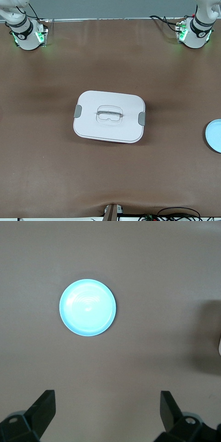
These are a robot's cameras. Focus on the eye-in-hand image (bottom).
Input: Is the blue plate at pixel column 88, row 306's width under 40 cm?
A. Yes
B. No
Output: A.
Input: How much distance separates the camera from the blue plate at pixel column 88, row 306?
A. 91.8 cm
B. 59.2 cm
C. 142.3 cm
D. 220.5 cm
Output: B.
